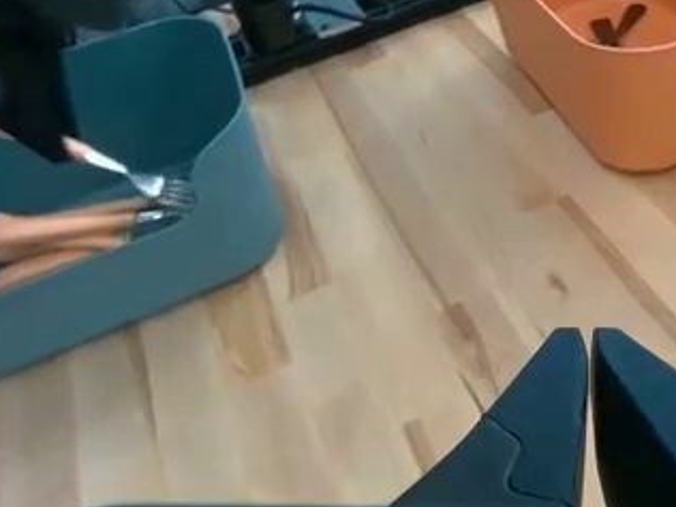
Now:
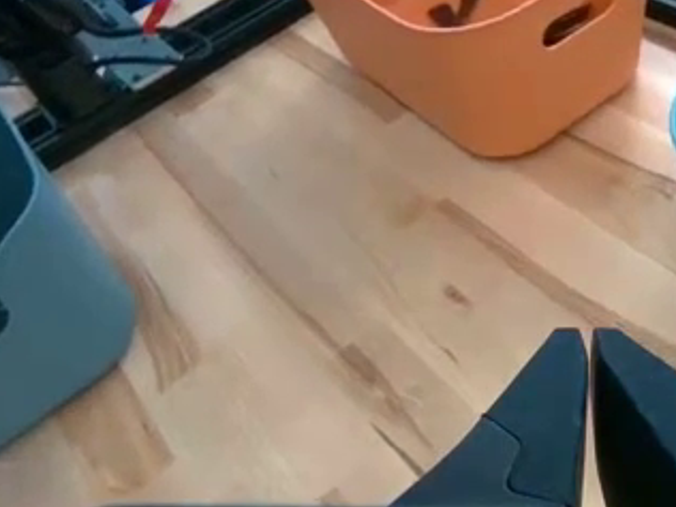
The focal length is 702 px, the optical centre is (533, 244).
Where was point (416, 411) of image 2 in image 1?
[499, 373]
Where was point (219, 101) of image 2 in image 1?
[387, 62]
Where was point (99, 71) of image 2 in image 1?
[295, 15]
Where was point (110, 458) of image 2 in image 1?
[240, 345]
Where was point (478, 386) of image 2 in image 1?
hidden
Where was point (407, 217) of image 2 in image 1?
[530, 203]
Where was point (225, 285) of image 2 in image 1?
[361, 224]
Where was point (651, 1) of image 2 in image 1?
out of view
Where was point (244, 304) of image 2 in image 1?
[374, 245]
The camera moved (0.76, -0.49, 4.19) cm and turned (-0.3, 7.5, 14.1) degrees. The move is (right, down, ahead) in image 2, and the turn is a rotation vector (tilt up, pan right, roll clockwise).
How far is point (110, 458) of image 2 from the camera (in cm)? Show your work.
Match in image 1: (240, 345)
Lens distortion: small
With the camera's turn undone = (240, 345) rotated by (0.3, -7.5, -14.1) degrees = (163, 432)
Shift in x = 163 - 110 = 53 px
Pixels from centre = 163 - 533 = -370 px
Depth = (focal length * move right - pixels from centre * move ahead) / shift = (702 * 0.76 - (-370) * 4.19) / 53 = (533.52 - (-1550.3)) / 53 = 2083.82 / 53 = 39.3 cm
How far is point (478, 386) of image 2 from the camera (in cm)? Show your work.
Match in image 1: hidden, so can't triangulate
Depth: about 37.2 cm
